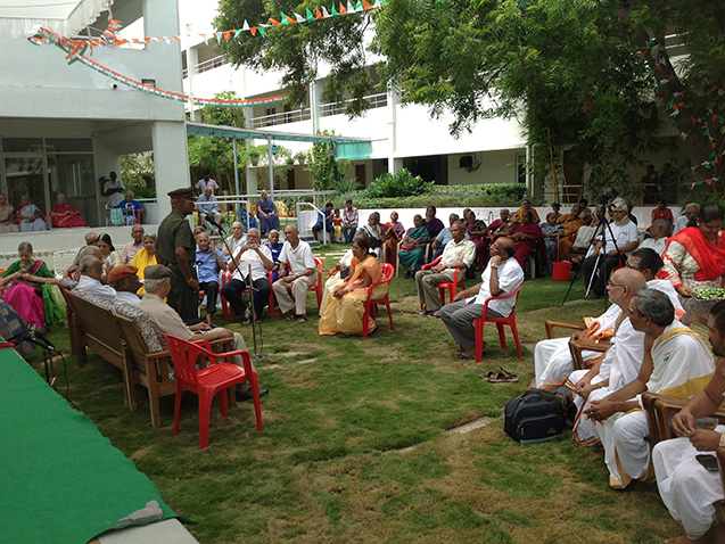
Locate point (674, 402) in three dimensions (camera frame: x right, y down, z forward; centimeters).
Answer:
(160, 67, 314)

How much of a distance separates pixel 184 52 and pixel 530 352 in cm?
3442

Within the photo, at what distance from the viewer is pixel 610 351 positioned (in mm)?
3889

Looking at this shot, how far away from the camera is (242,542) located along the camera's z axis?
316 cm

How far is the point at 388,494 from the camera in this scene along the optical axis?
11.8 ft

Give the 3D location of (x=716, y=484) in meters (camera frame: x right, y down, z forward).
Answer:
(1.59, 0.95, 2.74)

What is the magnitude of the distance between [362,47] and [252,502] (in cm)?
1252

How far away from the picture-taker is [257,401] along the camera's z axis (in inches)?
181

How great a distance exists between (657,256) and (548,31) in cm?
531

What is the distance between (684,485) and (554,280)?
28.4 feet

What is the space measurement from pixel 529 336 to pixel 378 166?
67.7ft

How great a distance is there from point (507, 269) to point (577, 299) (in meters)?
3.60

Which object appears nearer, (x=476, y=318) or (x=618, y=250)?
(x=476, y=318)

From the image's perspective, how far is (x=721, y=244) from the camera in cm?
626

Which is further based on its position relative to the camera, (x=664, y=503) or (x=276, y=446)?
(x=276, y=446)

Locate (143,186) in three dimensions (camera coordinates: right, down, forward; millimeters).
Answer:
(-9157, -3601, 25587)

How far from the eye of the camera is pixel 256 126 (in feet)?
107

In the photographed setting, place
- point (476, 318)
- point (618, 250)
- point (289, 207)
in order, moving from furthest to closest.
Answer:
1. point (289, 207)
2. point (618, 250)
3. point (476, 318)

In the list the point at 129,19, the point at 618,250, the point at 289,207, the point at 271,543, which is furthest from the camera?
the point at 289,207

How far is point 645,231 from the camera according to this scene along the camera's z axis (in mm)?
11175

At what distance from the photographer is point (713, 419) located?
9.97 feet

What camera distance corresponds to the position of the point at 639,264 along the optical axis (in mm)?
4584

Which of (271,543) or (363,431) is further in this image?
(363,431)
